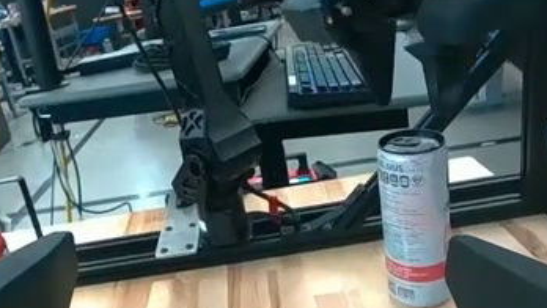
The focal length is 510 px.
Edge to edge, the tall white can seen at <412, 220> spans 5.4 cm.
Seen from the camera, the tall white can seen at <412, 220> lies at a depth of 43.1 cm.
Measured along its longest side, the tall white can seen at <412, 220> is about 16.2 cm.
